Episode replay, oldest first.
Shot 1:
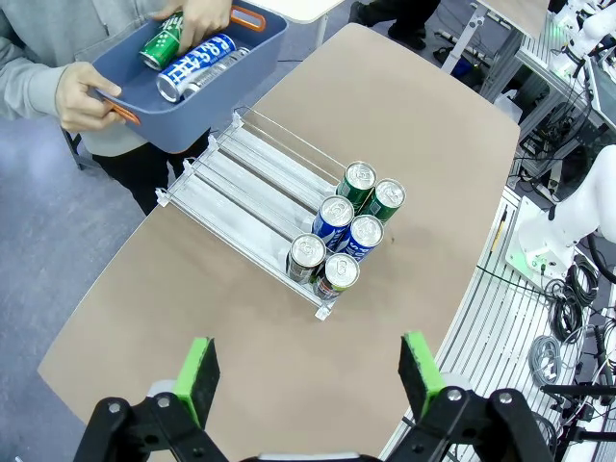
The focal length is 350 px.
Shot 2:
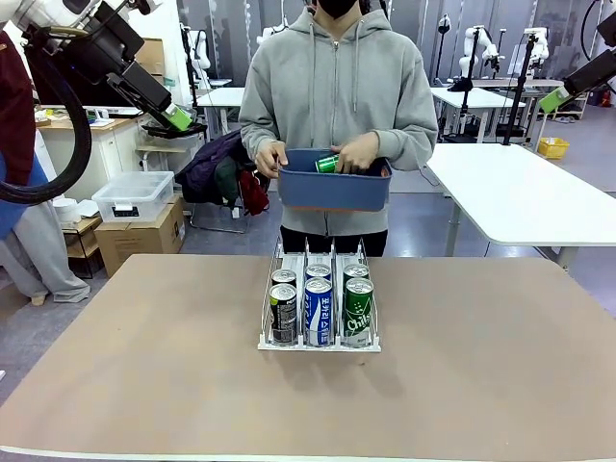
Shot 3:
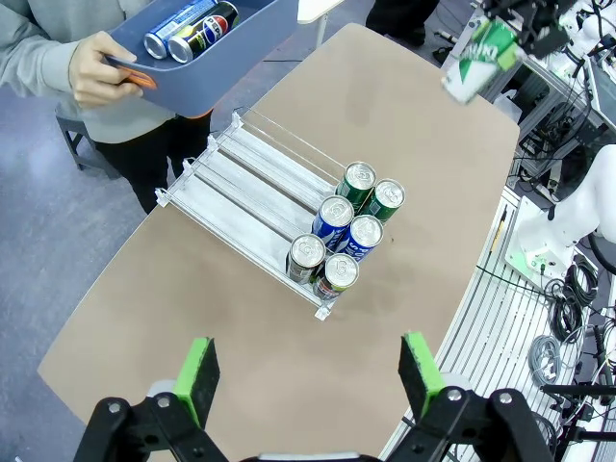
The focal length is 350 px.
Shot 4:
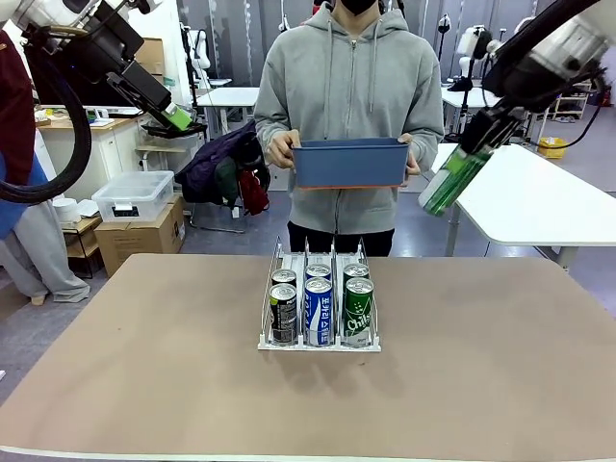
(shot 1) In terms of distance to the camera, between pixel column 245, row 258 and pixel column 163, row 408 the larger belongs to pixel column 245, row 258.
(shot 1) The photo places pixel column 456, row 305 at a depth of sixty-four centimetres.
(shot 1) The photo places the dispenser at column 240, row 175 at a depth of sixty-six centimetres.
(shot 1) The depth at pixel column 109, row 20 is forty-two centimetres.
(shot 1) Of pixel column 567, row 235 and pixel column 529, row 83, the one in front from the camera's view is pixel column 567, row 235.
